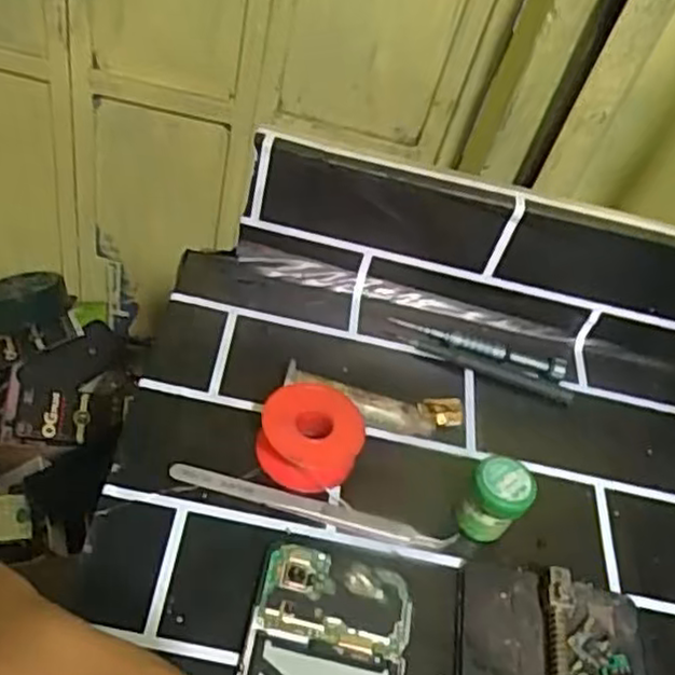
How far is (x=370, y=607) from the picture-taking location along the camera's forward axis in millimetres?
352

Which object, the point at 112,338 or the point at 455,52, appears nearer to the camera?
the point at 455,52

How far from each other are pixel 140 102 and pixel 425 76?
0.39m

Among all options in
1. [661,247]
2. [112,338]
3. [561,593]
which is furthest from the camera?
[112,338]

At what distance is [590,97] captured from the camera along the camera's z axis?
781 mm

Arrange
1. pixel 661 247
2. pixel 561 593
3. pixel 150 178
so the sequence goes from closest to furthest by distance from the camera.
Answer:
pixel 561 593, pixel 661 247, pixel 150 178

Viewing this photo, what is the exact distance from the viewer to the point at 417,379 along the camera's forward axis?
1.622 ft

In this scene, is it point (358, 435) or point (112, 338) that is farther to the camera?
point (112, 338)

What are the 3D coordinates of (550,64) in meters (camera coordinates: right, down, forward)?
(0.223, -0.287, 0.835)

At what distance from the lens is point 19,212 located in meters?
1.20

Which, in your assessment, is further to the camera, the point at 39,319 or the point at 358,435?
the point at 39,319

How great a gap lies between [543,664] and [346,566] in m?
0.10

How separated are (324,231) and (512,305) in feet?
0.43

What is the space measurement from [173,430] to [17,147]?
2.871 ft

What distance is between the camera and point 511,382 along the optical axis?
48.5cm

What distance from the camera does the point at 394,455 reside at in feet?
1.41

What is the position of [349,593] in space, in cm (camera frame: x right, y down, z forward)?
(0.6, 12.1, 35.5)

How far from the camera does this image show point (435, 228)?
47.2cm

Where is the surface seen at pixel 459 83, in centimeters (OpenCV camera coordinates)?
(15.7, -32.8, 101.9)

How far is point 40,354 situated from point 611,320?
36.13 inches

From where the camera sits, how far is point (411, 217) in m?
0.47

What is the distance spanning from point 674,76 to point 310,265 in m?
0.52

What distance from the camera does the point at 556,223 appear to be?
46.4cm
